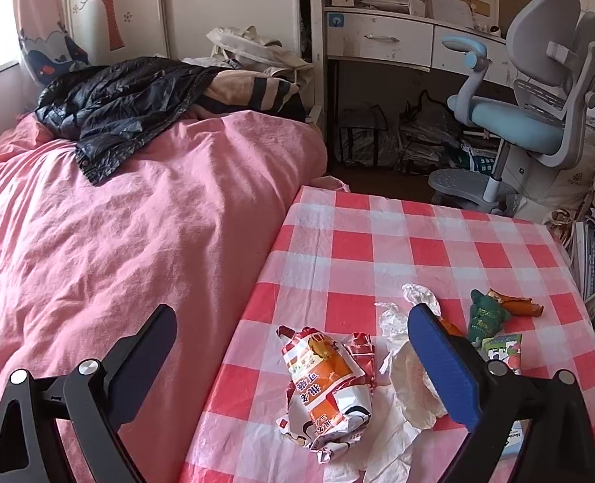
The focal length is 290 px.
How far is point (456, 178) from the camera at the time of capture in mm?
1014

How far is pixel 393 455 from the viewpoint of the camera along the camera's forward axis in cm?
18.9

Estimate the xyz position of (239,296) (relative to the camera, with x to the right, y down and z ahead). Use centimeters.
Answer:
(-6.5, 6.2, 31.9)

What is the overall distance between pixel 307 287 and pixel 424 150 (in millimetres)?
1272

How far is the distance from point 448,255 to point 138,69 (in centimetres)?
93.6

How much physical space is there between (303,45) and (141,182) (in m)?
0.838

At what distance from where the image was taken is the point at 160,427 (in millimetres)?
189

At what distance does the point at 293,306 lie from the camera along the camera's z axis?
31.7cm

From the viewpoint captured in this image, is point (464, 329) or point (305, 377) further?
point (464, 329)

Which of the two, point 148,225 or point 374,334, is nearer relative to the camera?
point 374,334

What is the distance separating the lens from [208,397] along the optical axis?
234mm

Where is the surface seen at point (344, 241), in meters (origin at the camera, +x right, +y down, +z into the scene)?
(0.065, 0.000, 0.398)

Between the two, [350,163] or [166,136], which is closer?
[166,136]

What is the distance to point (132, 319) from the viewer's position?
24.1 centimetres

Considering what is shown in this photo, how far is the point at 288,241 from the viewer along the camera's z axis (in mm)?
393

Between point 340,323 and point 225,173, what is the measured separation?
0.288 metres

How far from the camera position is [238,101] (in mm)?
610
